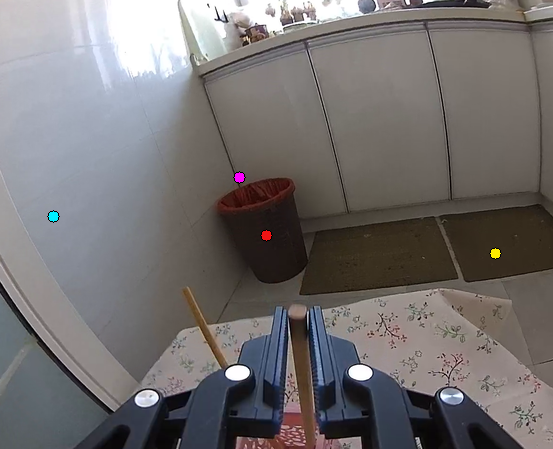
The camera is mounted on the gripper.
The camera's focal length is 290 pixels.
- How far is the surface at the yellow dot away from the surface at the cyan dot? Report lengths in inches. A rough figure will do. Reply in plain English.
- The estimated distance from the surface at the cyan dot to the surface at the yellow dot is 46 inches.
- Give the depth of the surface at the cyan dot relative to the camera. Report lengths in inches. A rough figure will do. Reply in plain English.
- From the viewpoint of this photo, the surface at the cyan dot is 18 inches away.
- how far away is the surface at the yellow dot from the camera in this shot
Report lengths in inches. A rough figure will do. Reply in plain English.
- Judging by eye, the surface at the yellow dot is 30 inches from the camera.
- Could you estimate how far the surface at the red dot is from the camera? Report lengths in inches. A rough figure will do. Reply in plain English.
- From where the picture was taken, the surface at the red dot is about 36 inches away.
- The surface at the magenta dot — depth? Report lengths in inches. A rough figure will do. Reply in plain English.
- The surface at the magenta dot lies at roughly 45 inches from the camera.
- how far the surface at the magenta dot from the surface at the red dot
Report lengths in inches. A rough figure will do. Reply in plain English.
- Going straight from the surface at the magenta dot to the surface at the red dot covers 14 inches.
